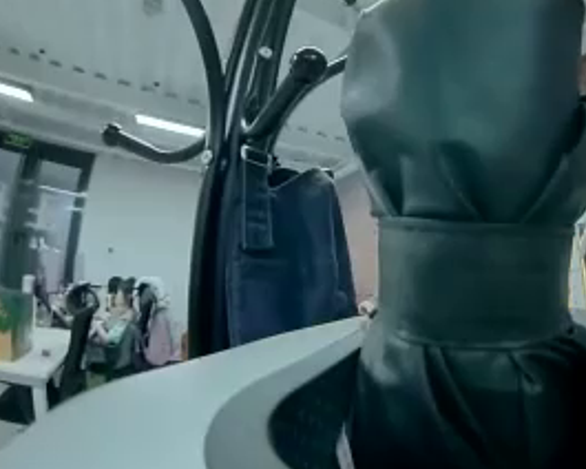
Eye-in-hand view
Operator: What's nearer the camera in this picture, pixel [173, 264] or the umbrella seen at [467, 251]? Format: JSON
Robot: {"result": "umbrella seen at [467, 251]"}
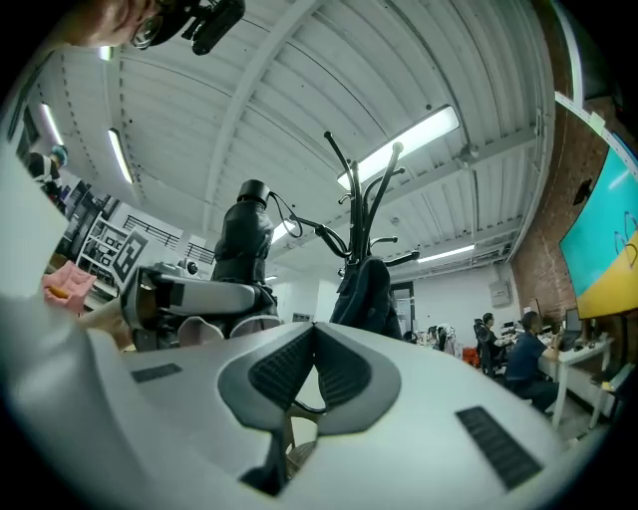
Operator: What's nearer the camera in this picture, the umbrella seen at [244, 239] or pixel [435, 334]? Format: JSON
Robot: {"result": "umbrella seen at [244, 239]"}
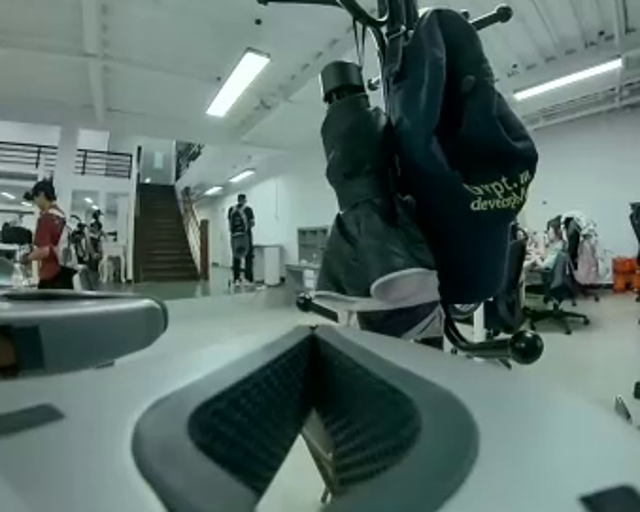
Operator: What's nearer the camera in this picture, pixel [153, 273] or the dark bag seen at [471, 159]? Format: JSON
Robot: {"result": "dark bag seen at [471, 159]"}
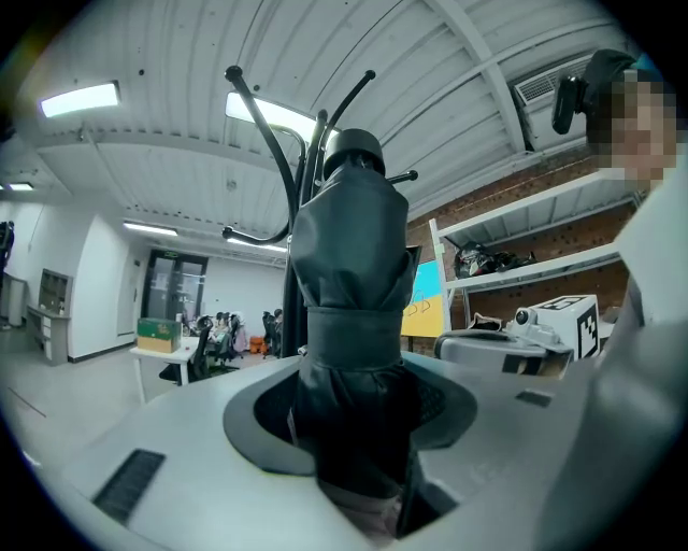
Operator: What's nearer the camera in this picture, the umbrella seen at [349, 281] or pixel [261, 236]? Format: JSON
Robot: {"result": "umbrella seen at [349, 281]"}
